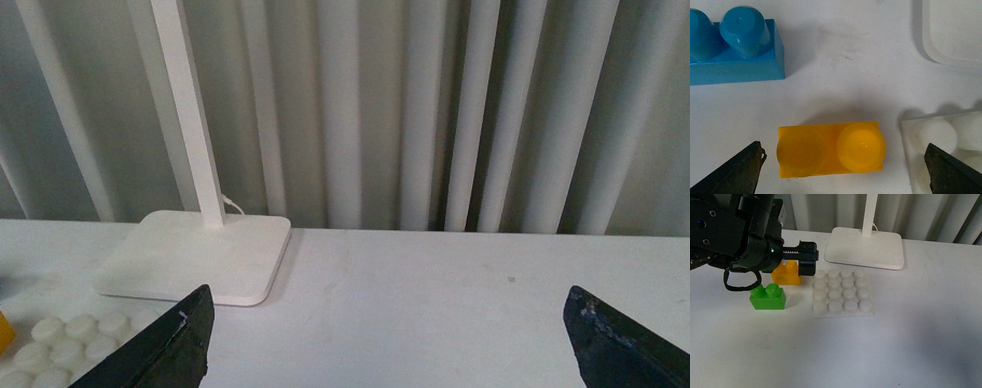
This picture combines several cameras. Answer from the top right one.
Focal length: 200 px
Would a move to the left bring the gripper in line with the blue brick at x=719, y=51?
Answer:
Yep
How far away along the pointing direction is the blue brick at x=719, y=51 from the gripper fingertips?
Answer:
~5.0 cm
